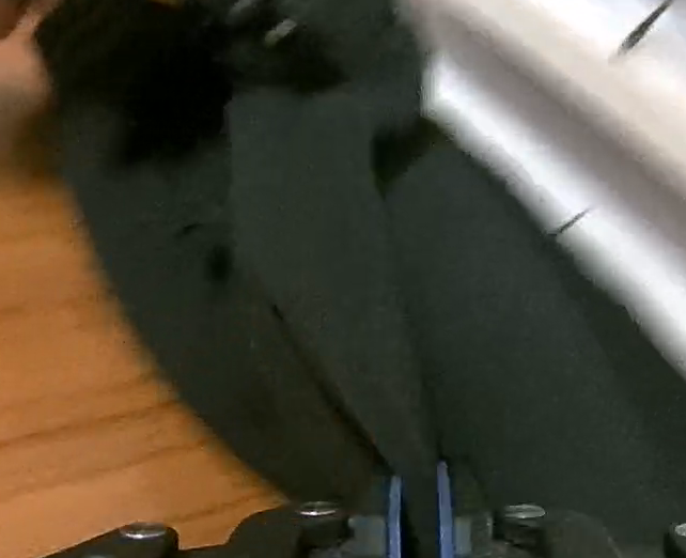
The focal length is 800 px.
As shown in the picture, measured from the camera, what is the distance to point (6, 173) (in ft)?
0.984

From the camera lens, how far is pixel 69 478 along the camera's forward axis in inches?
8.11

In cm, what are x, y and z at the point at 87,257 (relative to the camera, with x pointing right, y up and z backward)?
(-9.2, 0.8, -27.8)

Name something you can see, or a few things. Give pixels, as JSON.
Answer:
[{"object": "garment", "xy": [318, 233]}]

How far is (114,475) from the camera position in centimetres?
21.2

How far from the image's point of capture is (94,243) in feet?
0.924

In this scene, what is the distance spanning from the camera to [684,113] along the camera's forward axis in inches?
13.46

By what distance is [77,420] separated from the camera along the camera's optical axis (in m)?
0.222

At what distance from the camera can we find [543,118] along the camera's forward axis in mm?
448

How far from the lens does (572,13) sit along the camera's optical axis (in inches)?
15.49

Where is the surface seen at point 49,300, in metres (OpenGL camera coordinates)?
(-0.099, -0.007, -0.256)

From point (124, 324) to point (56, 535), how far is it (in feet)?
0.281
